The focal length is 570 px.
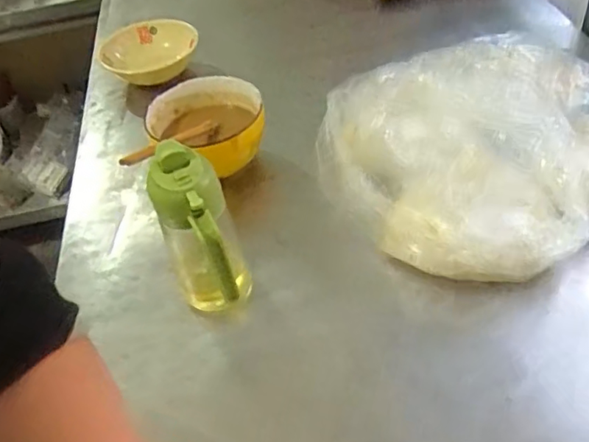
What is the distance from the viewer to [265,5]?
1.046 metres

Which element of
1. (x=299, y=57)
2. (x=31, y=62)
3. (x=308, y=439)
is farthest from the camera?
(x=31, y=62)

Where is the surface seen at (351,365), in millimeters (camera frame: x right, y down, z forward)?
(55, 138, 544)

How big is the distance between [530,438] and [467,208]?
224 millimetres

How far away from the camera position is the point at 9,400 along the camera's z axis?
33.8cm

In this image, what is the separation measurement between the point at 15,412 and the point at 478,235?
426 mm

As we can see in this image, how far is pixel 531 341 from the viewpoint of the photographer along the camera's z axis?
21.15 inches

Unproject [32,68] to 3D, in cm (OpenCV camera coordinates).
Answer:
(-85.0, -49.4, 187.3)

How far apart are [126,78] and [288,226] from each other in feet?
1.391

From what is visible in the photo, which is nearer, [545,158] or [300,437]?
[300,437]

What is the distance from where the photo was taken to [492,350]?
1.745 feet

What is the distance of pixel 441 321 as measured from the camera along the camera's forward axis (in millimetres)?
563

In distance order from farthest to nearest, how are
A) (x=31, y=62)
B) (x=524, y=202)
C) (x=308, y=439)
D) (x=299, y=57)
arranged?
(x=31, y=62) → (x=299, y=57) → (x=524, y=202) → (x=308, y=439)

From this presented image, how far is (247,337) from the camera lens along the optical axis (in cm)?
57.4

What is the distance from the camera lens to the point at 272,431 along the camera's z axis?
0.507 metres

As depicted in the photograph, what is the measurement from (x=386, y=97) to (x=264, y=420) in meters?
0.418

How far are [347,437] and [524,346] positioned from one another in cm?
18.8

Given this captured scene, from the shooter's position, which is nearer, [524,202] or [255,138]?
[524,202]

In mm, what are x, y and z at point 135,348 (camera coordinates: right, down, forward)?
(-160, 129, 579)

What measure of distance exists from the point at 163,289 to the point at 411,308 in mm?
265

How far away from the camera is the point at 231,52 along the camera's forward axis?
100.6 cm

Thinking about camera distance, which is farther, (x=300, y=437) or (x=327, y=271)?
(x=327, y=271)

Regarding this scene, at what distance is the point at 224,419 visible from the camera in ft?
1.695
